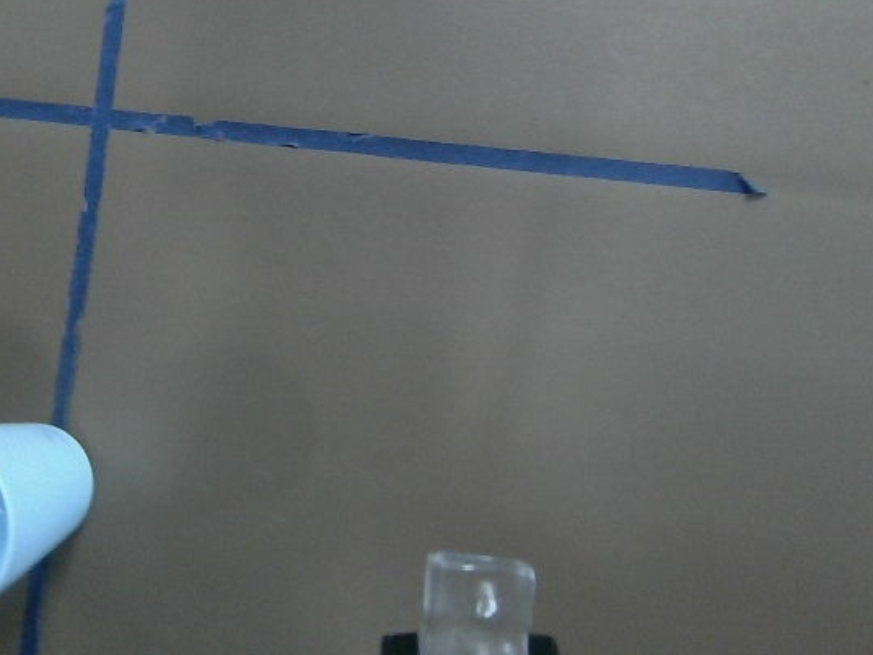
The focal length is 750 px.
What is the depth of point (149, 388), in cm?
36.7
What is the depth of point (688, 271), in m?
0.345
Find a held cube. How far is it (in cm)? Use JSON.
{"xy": [479, 603], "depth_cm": 16.0}
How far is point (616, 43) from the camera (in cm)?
35.3
